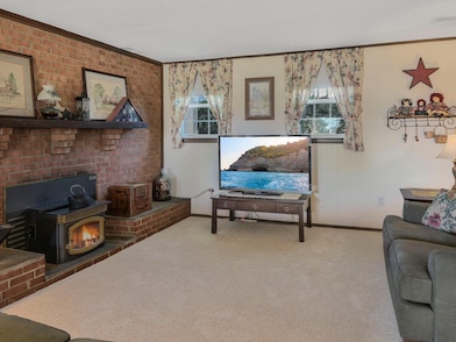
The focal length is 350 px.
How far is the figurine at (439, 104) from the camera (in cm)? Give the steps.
Endpoints: (438, 92), (438, 116)
True size ≈ 29.6 cm
Apparent size = 116 - 92 = 24 px
Depth = focal length × true size / apparent size = 350 × 29.6 / 24 = 431.7 cm
